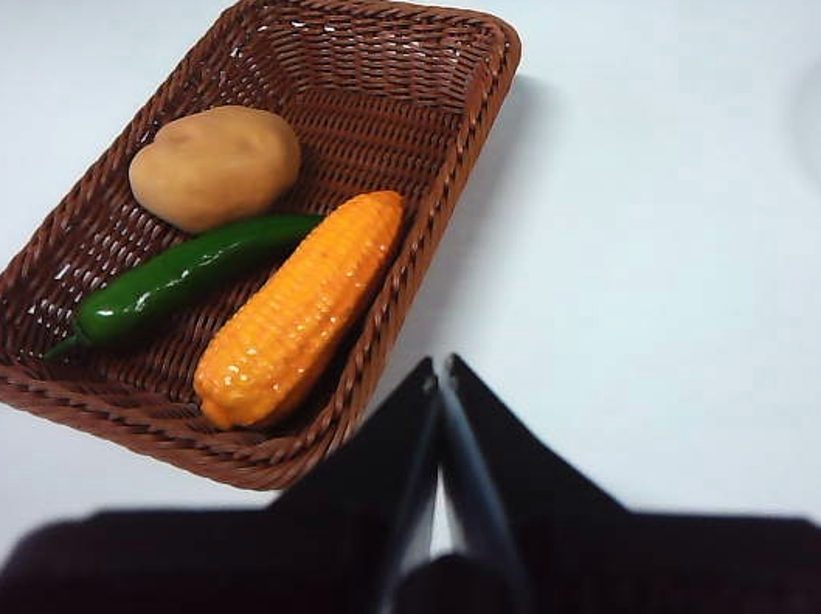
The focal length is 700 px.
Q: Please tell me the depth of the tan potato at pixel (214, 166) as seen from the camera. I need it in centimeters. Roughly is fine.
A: I'd estimate 36 centimeters.
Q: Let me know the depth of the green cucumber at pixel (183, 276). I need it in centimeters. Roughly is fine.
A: About 35 centimeters from the camera.
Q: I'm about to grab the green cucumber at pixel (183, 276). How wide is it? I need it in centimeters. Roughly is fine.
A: I'd put it at 3 centimeters.
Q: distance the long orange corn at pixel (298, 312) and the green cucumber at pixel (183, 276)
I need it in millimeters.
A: About 76 millimeters, straight-line.
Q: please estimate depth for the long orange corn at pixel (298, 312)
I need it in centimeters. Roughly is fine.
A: 31 centimeters or so.
